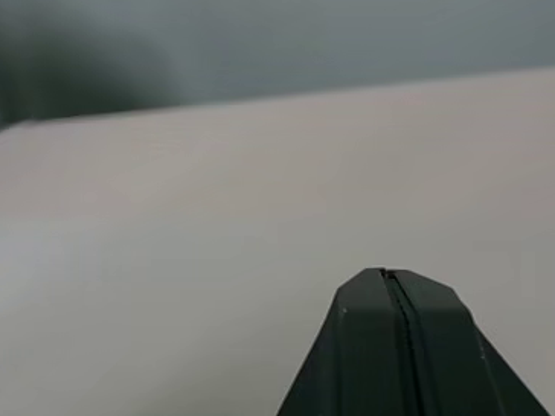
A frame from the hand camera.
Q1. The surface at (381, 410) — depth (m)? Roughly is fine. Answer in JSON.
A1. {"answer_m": 0.06}

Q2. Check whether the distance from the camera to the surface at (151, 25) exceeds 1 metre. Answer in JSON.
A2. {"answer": false}

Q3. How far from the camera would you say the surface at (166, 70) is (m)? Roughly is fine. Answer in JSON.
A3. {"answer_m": 0.85}

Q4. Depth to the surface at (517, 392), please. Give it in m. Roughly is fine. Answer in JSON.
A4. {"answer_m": 0.06}

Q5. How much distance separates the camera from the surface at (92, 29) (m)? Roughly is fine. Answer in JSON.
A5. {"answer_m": 0.87}

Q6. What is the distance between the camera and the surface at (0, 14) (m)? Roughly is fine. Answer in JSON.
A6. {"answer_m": 0.93}

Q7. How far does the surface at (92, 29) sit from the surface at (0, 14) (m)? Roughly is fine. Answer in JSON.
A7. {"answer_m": 0.17}

